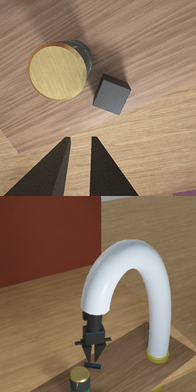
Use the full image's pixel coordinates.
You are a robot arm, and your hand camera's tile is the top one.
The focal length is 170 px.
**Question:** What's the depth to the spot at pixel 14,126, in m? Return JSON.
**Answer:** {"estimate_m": 0.346}

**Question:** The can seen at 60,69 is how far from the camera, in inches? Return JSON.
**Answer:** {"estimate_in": 7.1}

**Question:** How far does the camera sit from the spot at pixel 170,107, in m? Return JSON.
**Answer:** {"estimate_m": 1.269}

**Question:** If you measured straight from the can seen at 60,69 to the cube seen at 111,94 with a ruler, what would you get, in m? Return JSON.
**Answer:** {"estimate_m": 0.109}

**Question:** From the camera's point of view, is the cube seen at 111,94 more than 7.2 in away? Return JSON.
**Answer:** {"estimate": true}

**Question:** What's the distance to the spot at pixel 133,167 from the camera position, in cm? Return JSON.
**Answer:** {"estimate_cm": 147.0}

